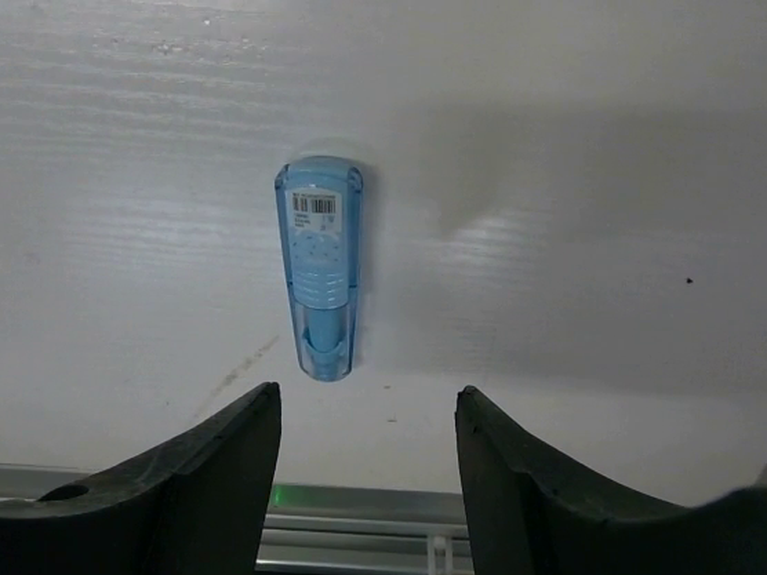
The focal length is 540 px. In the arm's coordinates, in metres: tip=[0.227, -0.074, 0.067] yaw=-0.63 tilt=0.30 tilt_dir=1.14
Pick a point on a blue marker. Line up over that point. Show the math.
Blue marker: at (322, 269)
Where the gripper would land: (382, 293)
Offset right in the picture ≈ -0.018 m
Offset up in the picture ≈ 0.015 m
Picture right, in the arm's axes = (cos(yaw), sin(yaw)) = (cos(-0.63), sin(-0.63)) = (0.808, -0.589)
Picture up, in the arm's axes = (-sin(yaw), cos(yaw)) = (0.589, 0.808)
Move = offset right × picture right + offset up × picture up = -0.018 × (0.808, -0.589) + 0.015 × (0.589, 0.808) = (-0.006, 0.023) m
Target = tip + move = (0.227, -0.074) + (-0.006, 0.023) = (0.221, -0.051) m
Length of the move = √((-0.006)² + 0.023²) = 0.024 m
Lined up before moving (within 0.02 m)? 0.024 ≥ 0.02, so no
